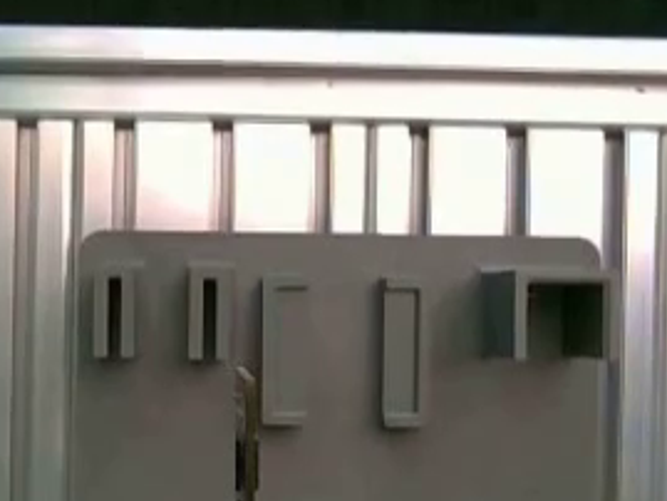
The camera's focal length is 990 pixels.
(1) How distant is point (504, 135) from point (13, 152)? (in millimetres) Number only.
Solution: 198
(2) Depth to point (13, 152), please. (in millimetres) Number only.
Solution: 385
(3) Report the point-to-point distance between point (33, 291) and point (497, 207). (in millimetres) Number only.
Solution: 190
